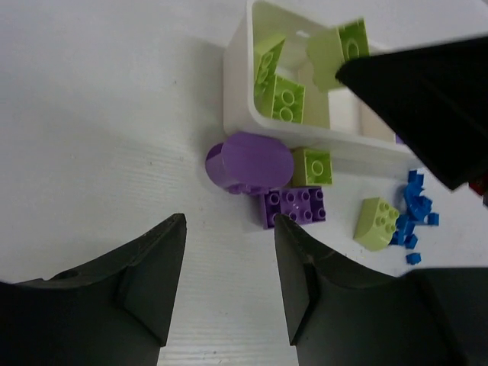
After rotating the image a quarter turn to the left, would the purple brick @ [296, 207] sit above or below the lime sloped brick @ [378, 224]? Return JSON. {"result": "below"}
Suppose a gust pushed the purple brick @ [296, 207] leftward in the camera's view. Would that bring it nearer to the lime sloped brick @ [378, 224] side to side? Return JSON. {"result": "no"}
